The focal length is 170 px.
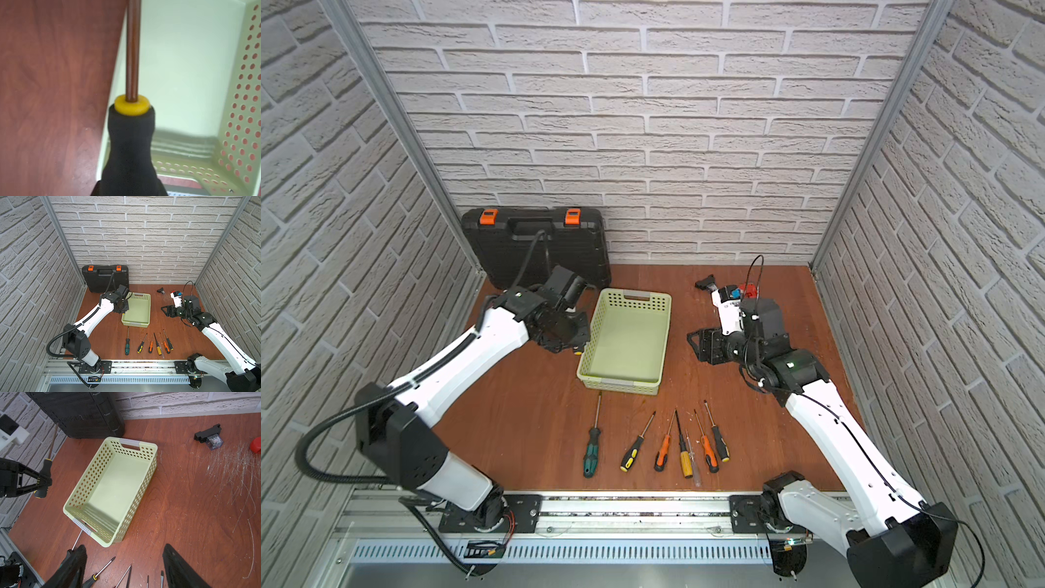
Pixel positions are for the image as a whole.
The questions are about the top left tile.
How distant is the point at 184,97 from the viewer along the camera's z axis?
0.911ft

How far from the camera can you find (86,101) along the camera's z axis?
258 mm

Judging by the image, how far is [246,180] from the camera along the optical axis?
0.759 feet

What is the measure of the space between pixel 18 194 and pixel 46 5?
10.53 inches

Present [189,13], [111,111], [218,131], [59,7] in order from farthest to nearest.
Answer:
1. [218,131]
2. [189,13]
3. [59,7]
4. [111,111]

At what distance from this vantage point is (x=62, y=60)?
0.245m

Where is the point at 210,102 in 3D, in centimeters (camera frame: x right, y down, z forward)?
(13.6, 0.7, 28.6)

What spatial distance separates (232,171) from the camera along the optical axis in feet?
0.830

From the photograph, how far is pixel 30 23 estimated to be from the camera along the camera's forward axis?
23.2cm

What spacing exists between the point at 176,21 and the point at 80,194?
299 millimetres

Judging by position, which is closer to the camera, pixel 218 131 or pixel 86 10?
pixel 86 10

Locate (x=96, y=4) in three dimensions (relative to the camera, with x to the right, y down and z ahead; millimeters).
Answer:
(-52, -130, 242)

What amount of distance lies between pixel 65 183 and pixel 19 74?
0.559 feet

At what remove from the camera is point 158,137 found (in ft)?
0.919

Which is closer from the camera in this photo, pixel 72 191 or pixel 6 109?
pixel 6 109

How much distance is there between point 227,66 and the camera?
0.283 meters

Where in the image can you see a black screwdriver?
(130, 142)

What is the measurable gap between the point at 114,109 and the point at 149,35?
21.3 cm
